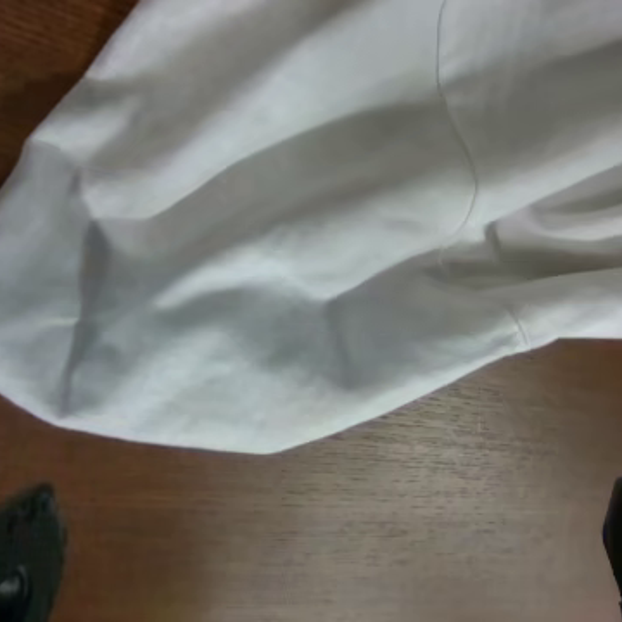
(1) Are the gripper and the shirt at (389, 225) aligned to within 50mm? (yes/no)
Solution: Yes
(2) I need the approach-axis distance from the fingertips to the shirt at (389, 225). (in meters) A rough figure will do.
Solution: 0.10m
